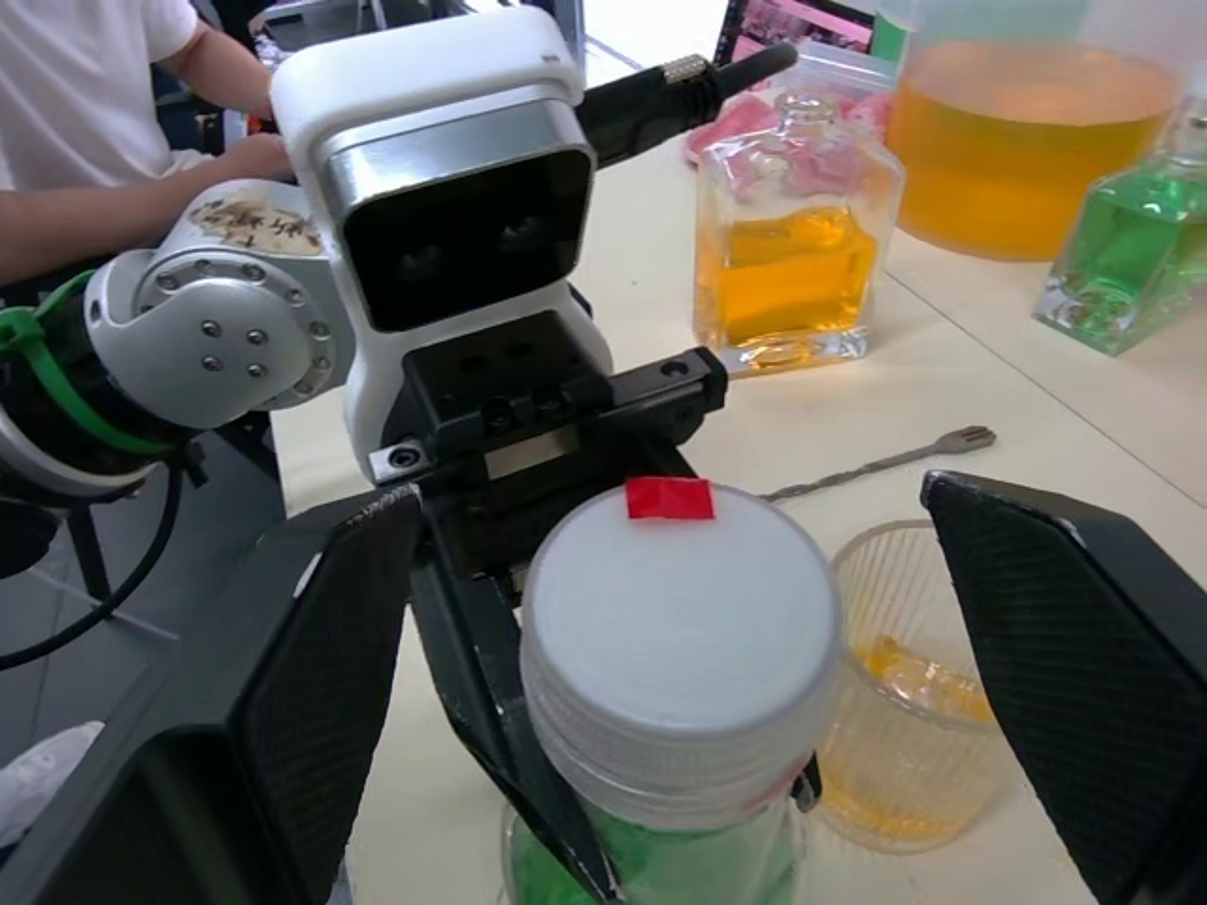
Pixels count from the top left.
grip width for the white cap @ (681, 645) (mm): 38
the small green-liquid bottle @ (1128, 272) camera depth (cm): 40.8
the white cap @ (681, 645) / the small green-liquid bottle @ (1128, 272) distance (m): 0.447
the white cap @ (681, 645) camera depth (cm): 8.5
